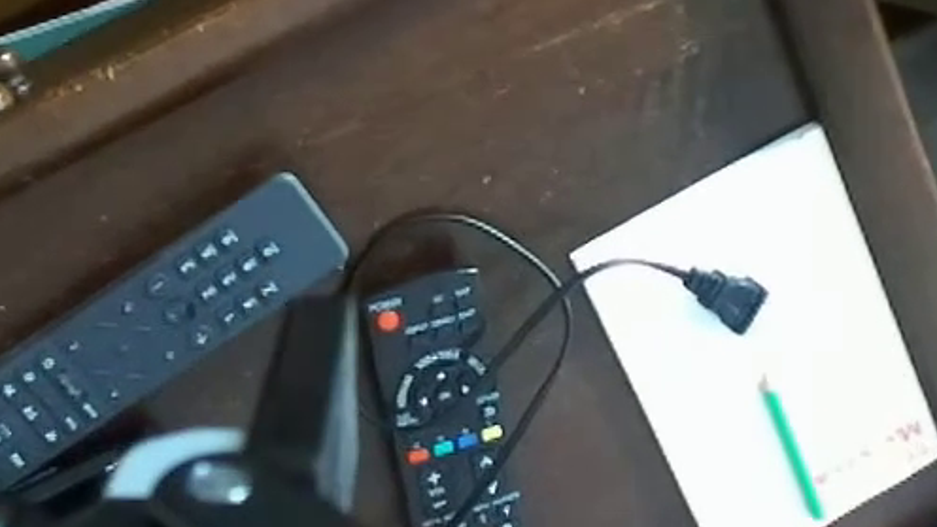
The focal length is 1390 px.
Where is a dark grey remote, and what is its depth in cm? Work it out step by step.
Pixel: (261, 254)
Edge pixels: (99, 292), (160, 385)
Size in the image = √((160 - 99)² + (385 - 292)²) = 111 px
Real size ≈ 4.4 cm
Distance = focal length · real size / size in the image = 1390 · 4.4 / 111 = 55.1 cm
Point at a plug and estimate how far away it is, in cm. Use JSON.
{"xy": [722, 291], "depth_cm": 59.8}
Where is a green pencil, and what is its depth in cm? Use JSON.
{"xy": [773, 399], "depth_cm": 63.3}
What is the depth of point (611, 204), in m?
0.593
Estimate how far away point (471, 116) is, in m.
0.565
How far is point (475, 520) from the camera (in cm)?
58.9
